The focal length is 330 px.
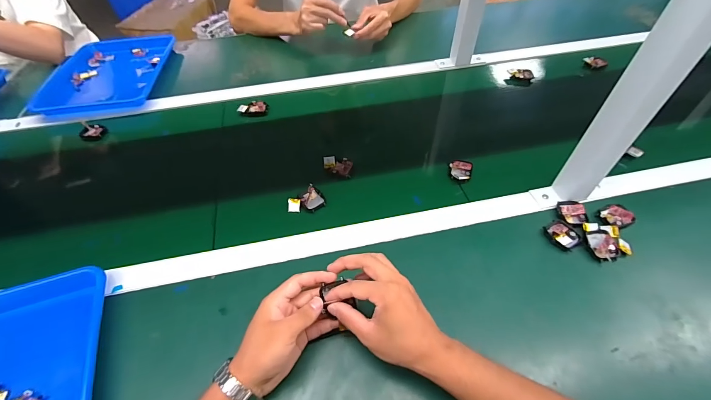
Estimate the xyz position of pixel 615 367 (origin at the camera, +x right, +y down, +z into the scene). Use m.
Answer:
(0.295, 0.191, 0.376)

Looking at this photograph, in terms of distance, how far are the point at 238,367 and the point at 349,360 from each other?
130mm

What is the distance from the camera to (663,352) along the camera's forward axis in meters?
0.380

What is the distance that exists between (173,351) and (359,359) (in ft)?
0.750

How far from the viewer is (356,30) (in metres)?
0.785

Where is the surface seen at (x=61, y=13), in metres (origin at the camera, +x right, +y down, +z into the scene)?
(-0.760, -0.481, 0.854)

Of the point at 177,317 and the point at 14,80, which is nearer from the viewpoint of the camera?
the point at 177,317

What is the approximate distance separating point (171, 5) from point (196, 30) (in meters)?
0.707

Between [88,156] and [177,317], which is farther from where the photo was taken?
[88,156]

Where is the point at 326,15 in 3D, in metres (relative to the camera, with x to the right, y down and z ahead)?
(-0.068, -0.432, 0.778)

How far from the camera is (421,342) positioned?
0.322 meters

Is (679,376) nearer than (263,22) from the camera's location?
Yes

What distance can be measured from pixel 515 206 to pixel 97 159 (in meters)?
1.263

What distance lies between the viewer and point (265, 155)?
1263 mm

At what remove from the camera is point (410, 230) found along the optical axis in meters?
0.505

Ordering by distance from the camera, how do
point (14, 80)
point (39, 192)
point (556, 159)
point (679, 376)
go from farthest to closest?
point (39, 192) > point (14, 80) > point (556, 159) > point (679, 376)

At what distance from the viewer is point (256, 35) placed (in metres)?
0.905

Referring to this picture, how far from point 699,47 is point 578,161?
180 millimetres

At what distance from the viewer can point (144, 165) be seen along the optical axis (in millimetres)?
1136

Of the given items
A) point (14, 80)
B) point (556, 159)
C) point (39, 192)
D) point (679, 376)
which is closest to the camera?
point (679, 376)

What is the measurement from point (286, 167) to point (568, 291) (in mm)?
1065

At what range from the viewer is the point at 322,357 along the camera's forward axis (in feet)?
1.310

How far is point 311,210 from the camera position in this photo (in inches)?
20.96
